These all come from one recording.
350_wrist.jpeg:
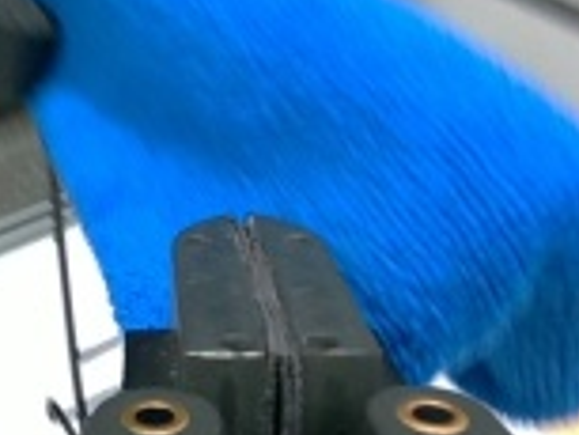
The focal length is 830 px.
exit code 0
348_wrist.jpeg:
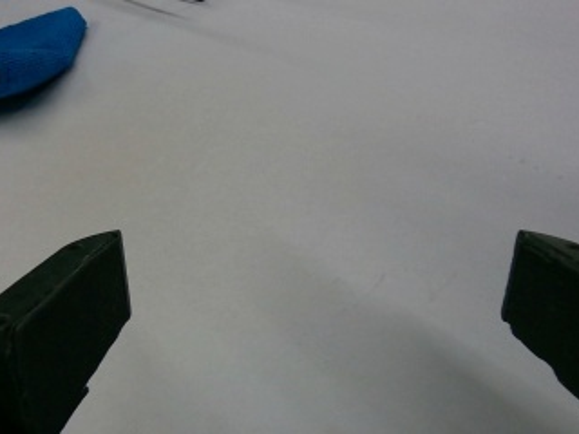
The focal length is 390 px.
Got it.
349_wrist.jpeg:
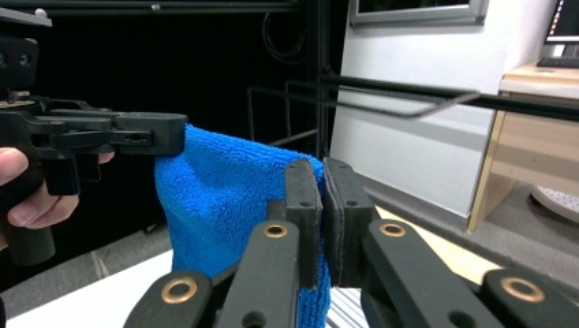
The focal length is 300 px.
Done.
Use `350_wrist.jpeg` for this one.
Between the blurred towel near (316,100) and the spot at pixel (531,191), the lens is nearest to the spot at pixel (531,191).
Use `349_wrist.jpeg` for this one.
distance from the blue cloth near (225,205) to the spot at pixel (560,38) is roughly 1.721 m
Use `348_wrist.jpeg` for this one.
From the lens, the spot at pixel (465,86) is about 0.203 m away.
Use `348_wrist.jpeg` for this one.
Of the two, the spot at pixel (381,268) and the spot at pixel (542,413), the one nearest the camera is the spot at pixel (542,413).
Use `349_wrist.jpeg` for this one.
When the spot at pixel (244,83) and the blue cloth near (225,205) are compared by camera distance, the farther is the spot at pixel (244,83).
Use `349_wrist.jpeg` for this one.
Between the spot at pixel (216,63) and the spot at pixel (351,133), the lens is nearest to the spot at pixel (216,63).
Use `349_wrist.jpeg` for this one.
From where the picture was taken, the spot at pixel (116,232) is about 1.300 m away.
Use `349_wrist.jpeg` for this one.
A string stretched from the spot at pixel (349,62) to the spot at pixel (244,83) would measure 0.607 m.
